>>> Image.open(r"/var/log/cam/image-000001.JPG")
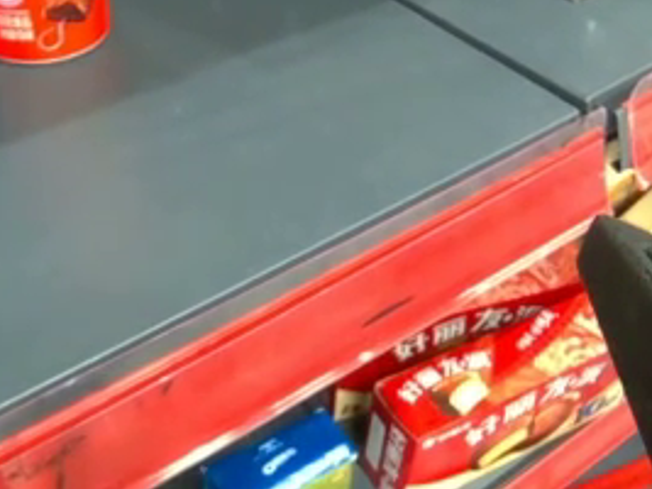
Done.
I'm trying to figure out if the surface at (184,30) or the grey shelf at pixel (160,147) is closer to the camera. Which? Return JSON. {"value": "grey shelf at pixel (160,147)"}
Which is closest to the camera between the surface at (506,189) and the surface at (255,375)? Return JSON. {"value": "surface at (255,375)"}
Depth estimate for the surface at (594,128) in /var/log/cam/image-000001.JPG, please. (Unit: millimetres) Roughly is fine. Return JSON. {"value_mm": 352}
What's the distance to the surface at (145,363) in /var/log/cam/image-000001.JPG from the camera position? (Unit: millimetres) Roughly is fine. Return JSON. {"value_mm": 245}
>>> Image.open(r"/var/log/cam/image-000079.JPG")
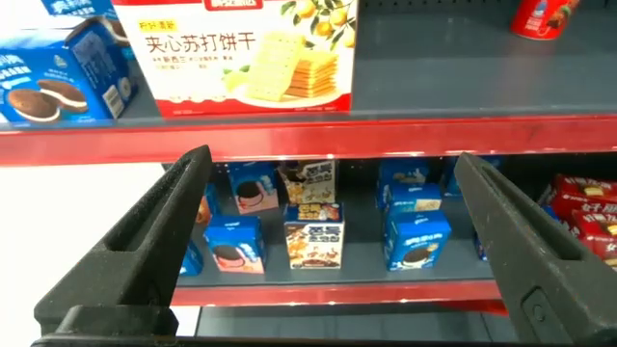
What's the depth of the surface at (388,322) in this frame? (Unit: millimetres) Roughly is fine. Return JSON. {"value_mm": 914}
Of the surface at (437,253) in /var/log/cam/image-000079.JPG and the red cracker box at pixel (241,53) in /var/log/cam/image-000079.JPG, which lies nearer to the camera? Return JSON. {"value": "red cracker box at pixel (241,53) in /var/log/cam/image-000079.JPG"}
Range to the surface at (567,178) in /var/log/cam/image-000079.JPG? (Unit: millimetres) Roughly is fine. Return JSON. {"value_mm": 657}
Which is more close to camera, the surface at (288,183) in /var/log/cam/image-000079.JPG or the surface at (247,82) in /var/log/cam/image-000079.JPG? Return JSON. {"value": "surface at (247,82) in /var/log/cam/image-000079.JPG"}
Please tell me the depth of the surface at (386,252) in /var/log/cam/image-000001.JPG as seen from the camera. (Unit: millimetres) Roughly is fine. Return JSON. {"value_mm": 297}
